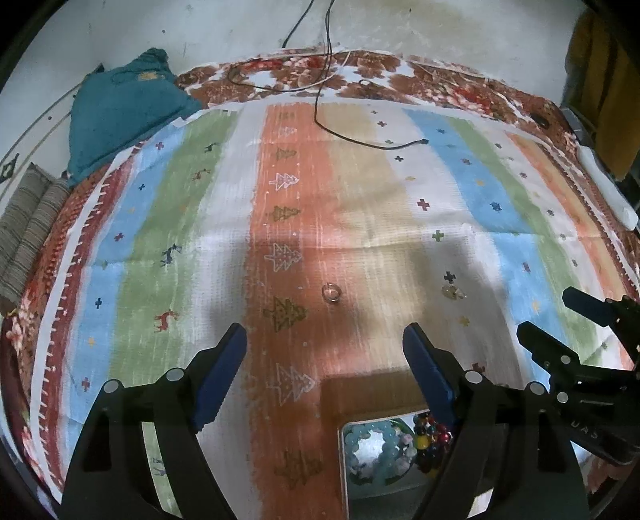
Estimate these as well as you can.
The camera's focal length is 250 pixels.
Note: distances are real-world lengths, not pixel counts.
Distance between the point at (176, 381) and the point at (372, 157) please
No need to be exact. Don't use digits.
Answer: Three hundred eighty-seven millimetres
Which is at a greater distance from the camera, the point at (176, 381) or the point at (493, 198)?
Answer: The point at (493, 198)
From the camera, how far is the point at (377, 129)? No need to be exact. Don't use digits.
Answer: Four hundred thirteen millimetres
Say the depth of the point at (382, 389). No need to be exact. Don't use digits.
Answer: One hundred ninety-seven millimetres
Depth reading at the point at (372, 157)? No need to be exact. Don't use digits.
Answer: Three hundred sixty-five millimetres
